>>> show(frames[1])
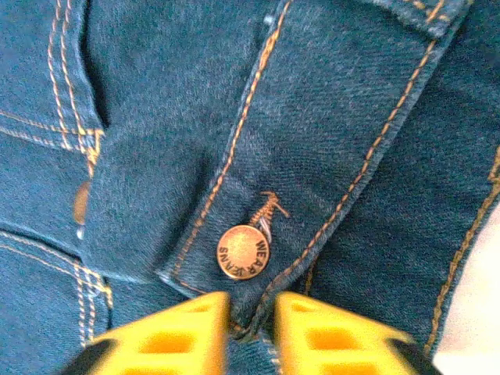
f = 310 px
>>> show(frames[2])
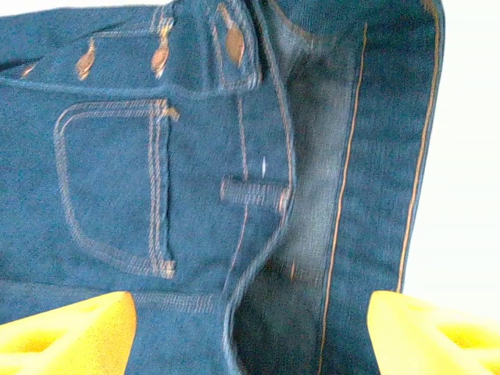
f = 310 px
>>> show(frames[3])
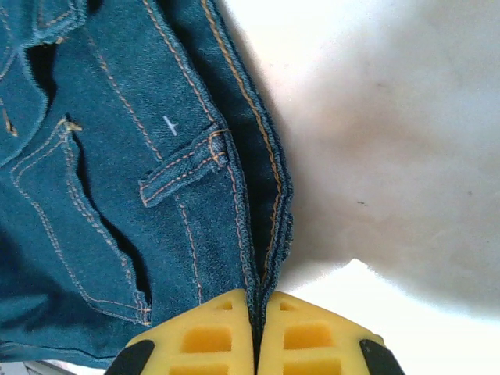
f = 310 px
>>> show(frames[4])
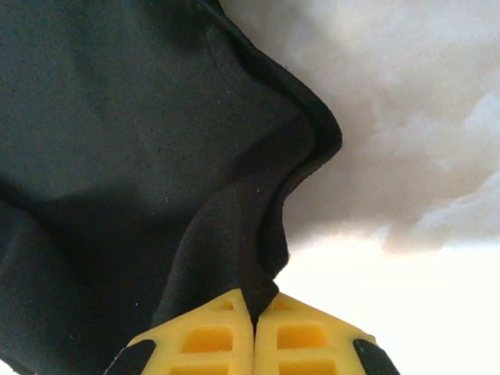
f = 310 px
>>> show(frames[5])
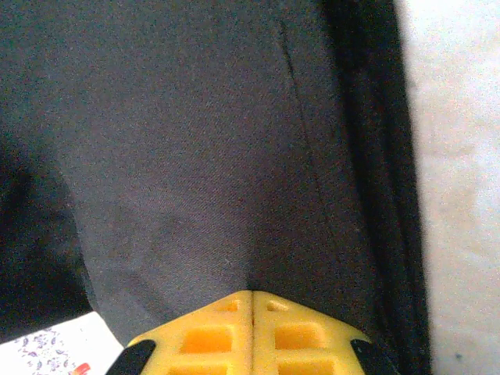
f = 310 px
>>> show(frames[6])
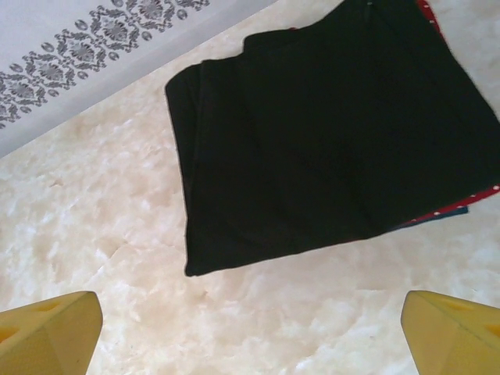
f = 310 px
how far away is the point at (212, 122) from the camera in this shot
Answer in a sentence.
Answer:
The range from the camera to the point at (212, 122) is 26.4 centimetres.
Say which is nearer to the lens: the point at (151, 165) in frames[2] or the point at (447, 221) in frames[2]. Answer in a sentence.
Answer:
Between the point at (151, 165) in frames[2] and the point at (447, 221) in frames[2], the lens is nearest to the point at (447, 221) in frames[2].
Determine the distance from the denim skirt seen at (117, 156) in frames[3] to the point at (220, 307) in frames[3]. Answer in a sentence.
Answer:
The Euclidean distance from the denim skirt seen at (117, 156) in frames[3] to the point at (220, 307) in frames[3] measures 10.0 centimetres.
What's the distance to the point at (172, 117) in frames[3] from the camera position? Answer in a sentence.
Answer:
The camera is separated from the point at (172, 117) in frames[3] by 11.6 centimetres.
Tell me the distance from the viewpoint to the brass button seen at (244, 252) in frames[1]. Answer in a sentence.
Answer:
The brass button seen at (244, 252) in frames[1] lies at roughly 8.8 centimetres from the camera.
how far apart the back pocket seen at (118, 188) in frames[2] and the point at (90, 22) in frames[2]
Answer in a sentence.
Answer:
The 3D distance between the back pocket seen at (118, 188) in frames[2] and the point at (90, 22) in frames[2] comes to 15.2 centimetres.
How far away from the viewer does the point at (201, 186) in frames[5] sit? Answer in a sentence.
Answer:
In camera coordinates, the point at (201, 186) in frames[5] has a depth of 10.4 centimetres.
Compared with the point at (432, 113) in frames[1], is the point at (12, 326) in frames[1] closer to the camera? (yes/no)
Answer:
No
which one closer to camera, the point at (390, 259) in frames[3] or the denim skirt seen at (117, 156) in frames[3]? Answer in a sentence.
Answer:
Of the point at (390, 259) in frames[3] and the denim skirt seen at (117, 156) in frames[3], the lower depth value goes to the point at (390, 259) in frames[3].
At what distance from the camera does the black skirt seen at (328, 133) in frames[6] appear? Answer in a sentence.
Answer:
The camera is separated from the black skirt seen at (328, 133) in frames[6] by 23.3 centimetres.
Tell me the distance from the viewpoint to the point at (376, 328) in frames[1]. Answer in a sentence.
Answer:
The point at (376, 328) in frames[1] sits 6.8 centimetres from the camera.
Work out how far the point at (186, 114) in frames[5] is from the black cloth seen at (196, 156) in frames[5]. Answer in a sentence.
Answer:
The estimated distance from the black cloth seen at (196, 156) in frames[5] to the point at (186, 114) in frames[5] is 1.4 centimetres.
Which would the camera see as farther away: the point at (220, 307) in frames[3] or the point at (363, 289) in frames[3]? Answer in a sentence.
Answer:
Of the pair the point at (220, 307) in frames[3] and the point at (363, 289) in frames[3], the one farther out is the point at (363, 289) in frames[3].
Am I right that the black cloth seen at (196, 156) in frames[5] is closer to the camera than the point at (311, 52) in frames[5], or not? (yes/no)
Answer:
No
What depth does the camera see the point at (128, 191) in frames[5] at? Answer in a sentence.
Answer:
The point at (128, 191) in frames[5] sits 14.3 centimetres from the camera.
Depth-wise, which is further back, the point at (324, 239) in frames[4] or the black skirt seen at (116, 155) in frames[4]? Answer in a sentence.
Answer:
Comparing the point at (324, 239) in frames[4] with the black skirt seen at (116, 155) in frames[4], the object at greater depth is the black skirt seen at (116, 155) in frames[4].
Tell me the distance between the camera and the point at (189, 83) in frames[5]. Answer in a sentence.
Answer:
By my estimate, the point at (189, 83) in frames[5] is 9.3 centimetres from the camera.
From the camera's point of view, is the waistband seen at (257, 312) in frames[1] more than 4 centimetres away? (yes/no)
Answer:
Yes
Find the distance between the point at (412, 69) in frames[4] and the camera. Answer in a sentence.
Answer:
Measured from the camera, the point at (412, 69) in frames[4] is 9.7 centimetres away.
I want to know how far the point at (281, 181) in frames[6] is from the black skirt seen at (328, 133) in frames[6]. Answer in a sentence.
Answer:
Taking depth into account, the point at (281, 181) in frames[6] and the black skirt seen at (328, 133) in frames[6] are 5.1 centimetres apart.
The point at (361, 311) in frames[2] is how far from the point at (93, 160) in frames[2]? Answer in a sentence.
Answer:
The point at (361, 311) in frames[2] lies at a distance from the point at (93, 160) in frames[2] of about 24.5 centimetres.
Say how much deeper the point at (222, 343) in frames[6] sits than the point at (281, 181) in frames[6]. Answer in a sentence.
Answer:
The point at (222, 343) in frames[6] is more remote from the camera than the point at (281, 181) in frames[6] by 6.1 centimetres.
